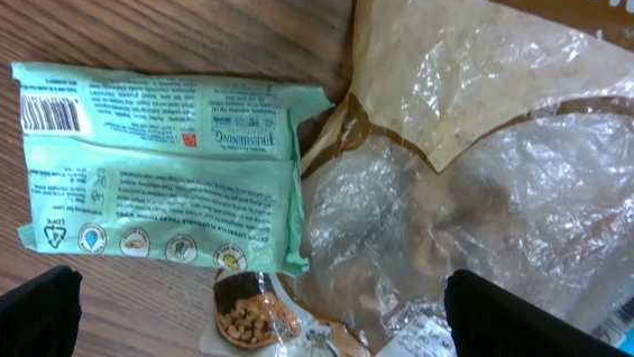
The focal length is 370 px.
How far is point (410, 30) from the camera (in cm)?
10.7
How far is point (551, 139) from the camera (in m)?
0.103
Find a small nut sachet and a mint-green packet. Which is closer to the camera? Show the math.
Small nut sachet: at (250, 311), depth ≈ 16.3 cm
Mint-green packet: at (158, 166), depth ≈ 13.4 cm
Compare the depths: 13.4 < 16.3
Closer to the camera: mint-green packet
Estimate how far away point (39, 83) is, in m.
0.136
